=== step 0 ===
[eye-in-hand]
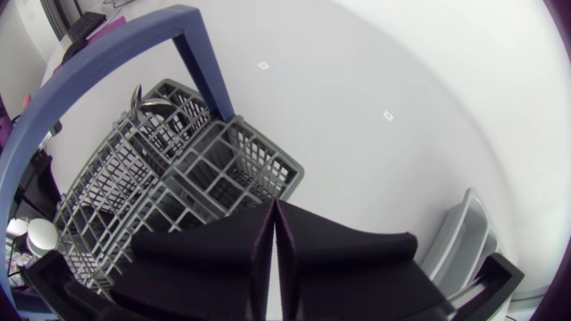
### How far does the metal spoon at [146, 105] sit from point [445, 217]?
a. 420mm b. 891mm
a

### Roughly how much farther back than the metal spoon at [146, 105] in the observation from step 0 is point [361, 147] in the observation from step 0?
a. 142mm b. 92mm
a

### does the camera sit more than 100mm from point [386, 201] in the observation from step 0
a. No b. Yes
b

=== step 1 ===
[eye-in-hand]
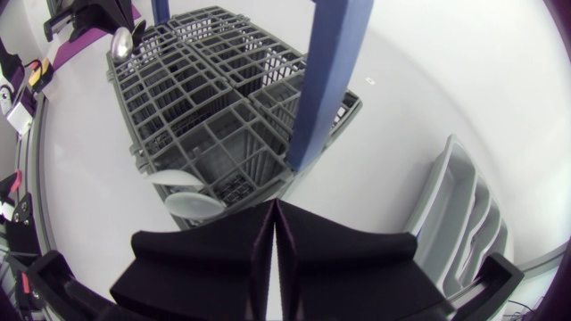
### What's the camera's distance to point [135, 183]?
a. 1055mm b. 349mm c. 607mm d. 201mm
d

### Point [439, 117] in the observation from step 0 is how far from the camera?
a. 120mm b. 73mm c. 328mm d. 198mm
c

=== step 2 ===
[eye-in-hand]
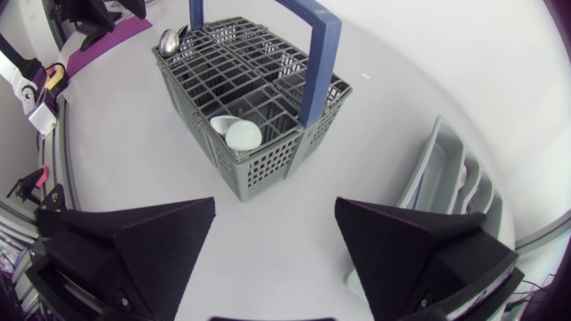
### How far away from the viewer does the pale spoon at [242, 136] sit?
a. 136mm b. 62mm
a

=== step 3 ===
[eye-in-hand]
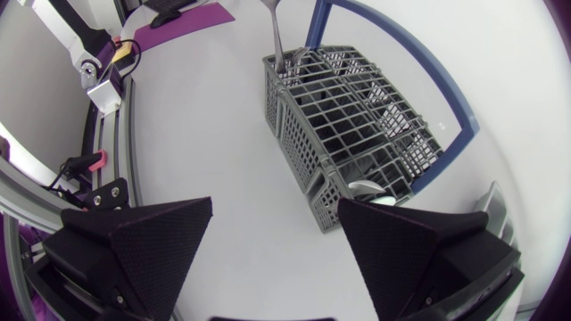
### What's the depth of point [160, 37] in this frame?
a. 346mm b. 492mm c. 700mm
b

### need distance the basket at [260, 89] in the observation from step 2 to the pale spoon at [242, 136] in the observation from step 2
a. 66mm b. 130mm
a

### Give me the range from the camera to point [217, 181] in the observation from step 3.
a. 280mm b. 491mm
a

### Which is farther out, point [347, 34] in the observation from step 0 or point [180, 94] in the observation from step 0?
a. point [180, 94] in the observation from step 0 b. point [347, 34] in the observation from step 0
b

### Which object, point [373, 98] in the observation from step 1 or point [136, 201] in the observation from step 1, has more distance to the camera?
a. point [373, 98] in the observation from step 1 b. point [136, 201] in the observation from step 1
a

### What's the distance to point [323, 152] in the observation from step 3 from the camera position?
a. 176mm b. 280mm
a

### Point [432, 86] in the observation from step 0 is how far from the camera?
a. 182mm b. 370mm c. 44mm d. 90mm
b

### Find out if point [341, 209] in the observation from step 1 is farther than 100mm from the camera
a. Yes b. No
a

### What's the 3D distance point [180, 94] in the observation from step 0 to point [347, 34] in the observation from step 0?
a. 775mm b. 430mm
b

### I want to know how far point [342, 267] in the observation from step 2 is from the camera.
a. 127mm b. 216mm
b

